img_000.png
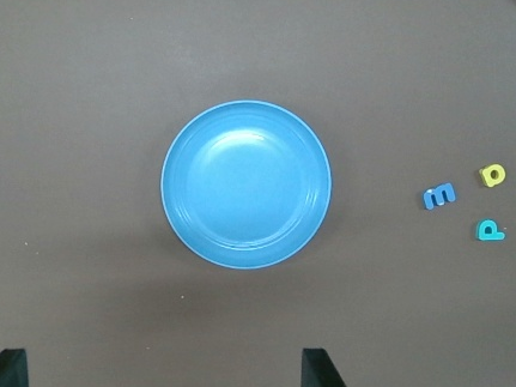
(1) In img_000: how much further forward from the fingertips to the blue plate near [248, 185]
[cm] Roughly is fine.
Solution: 40 centimetres.
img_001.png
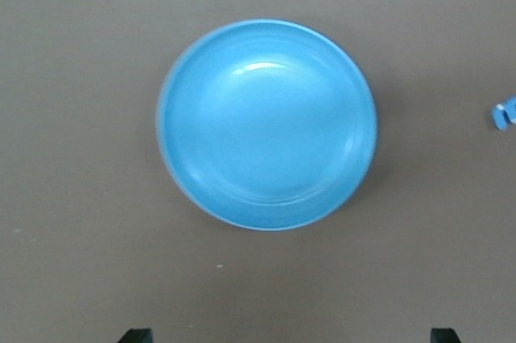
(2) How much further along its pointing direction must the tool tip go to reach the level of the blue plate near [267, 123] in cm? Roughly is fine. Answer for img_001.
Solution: 29 centimetres.
